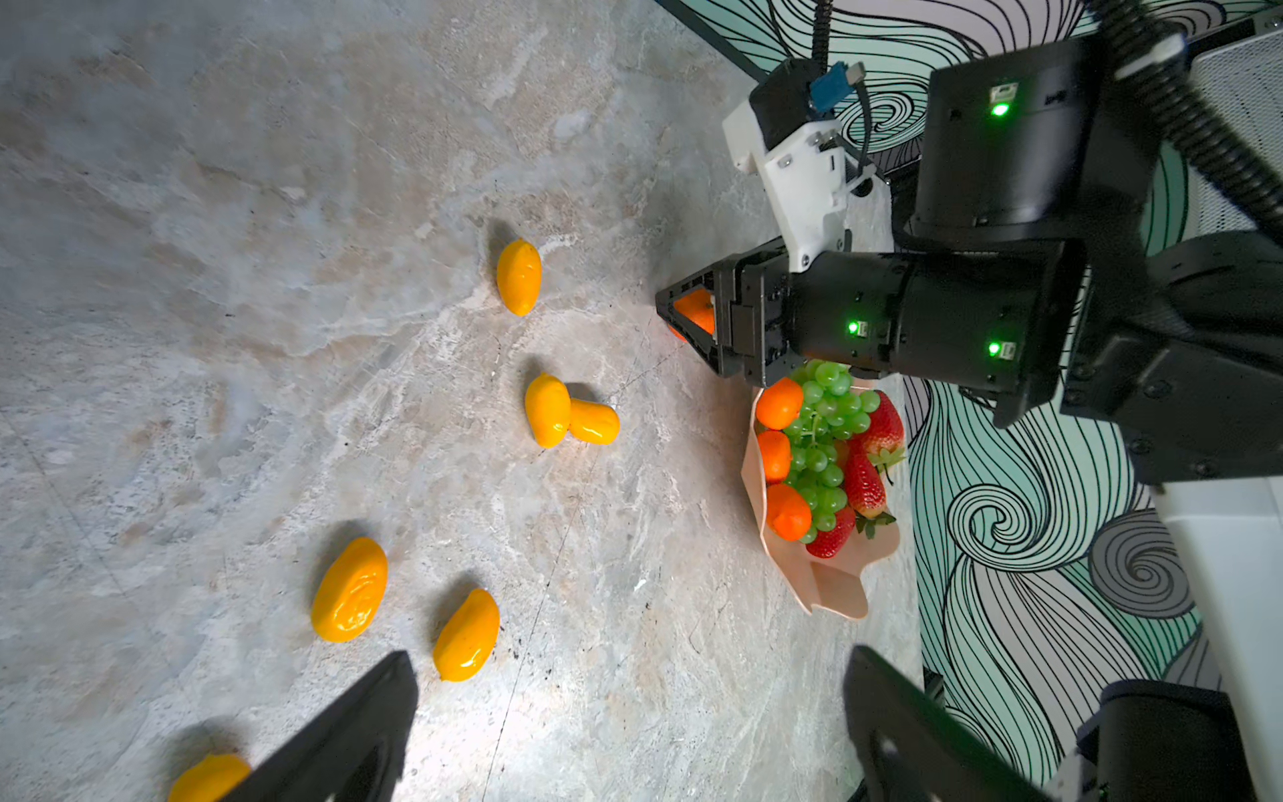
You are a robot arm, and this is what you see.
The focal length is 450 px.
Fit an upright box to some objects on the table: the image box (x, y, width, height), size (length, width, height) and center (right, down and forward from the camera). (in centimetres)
yellow mango: [311, 537, 77, 106], [3.8, 2.2, 2.1], [-12.6, 7.5, 19.0] cm
yellow mango: [497, 240, 45, 76], [3.5, 1.8, 2.4], [-7.1, -6.2, 24.9] cm
yellow mango: [525, 374, 46, 74], [3.5, 2.0, 2.3], [-5.6, 0.6, 25.7] cm

